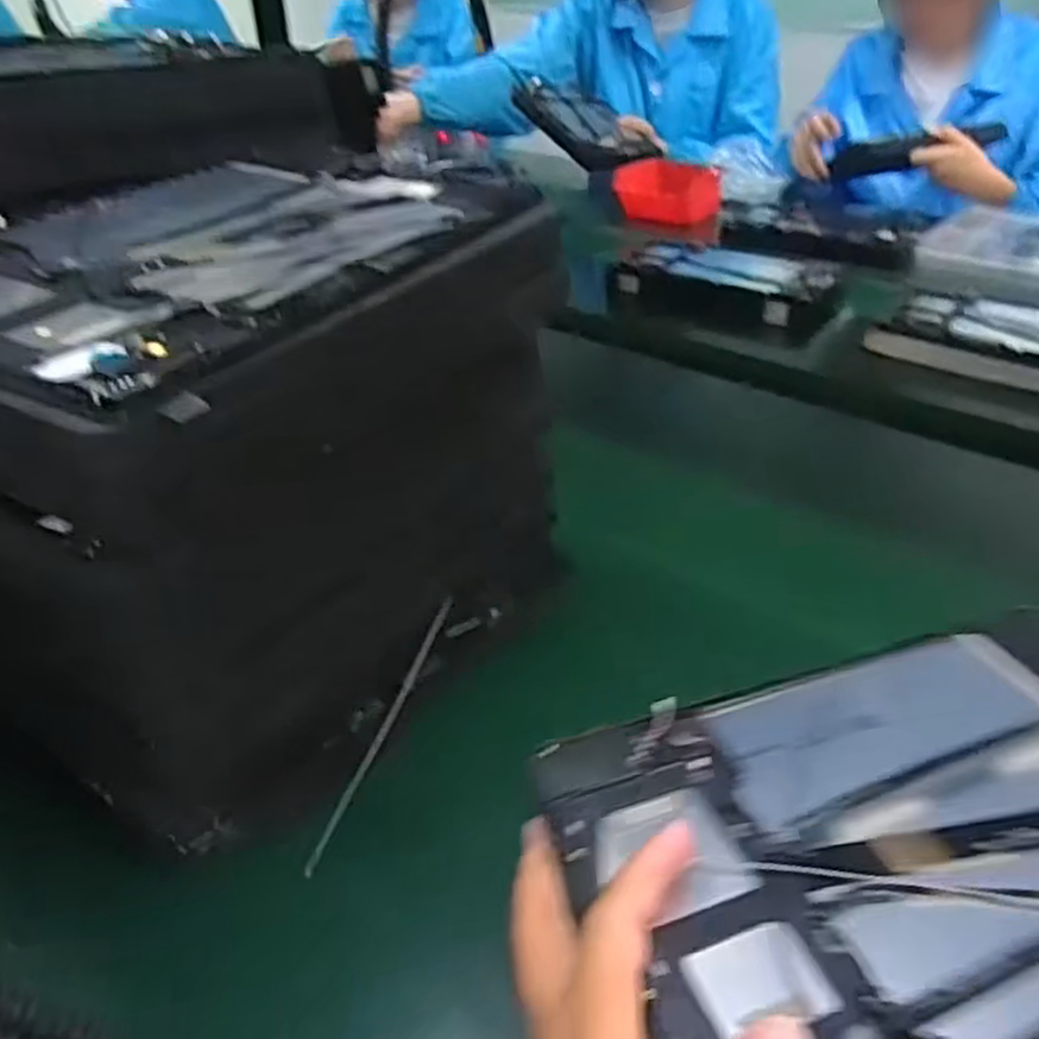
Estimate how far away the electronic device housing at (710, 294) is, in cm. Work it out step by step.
Edges: (608, 272), (837, 309)
Actual span ≈ 26.8 cm
Apparent span = sqrt((837 - 608)^2 + (309 - 272)^2) = 232 px
Focal length ≈ 870 px
Depth = focal length * actual span / apparent span = 870 * 26.8 / 232 = 100.5 cm
